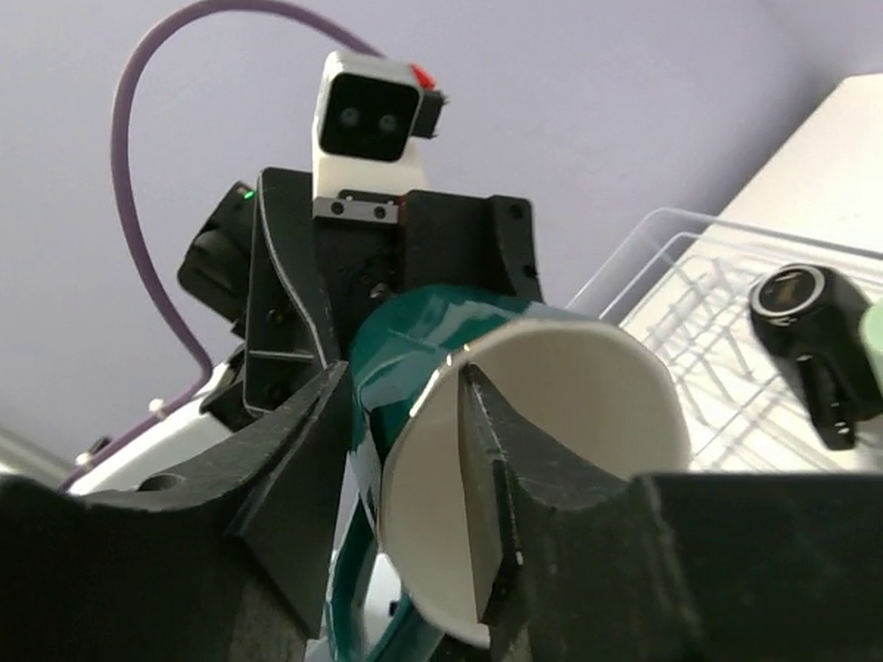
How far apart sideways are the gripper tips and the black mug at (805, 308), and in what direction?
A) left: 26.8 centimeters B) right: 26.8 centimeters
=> B
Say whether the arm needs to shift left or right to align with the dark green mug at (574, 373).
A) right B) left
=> A
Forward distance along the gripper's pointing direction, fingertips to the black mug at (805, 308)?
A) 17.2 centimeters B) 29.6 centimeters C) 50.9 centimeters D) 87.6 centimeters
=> A
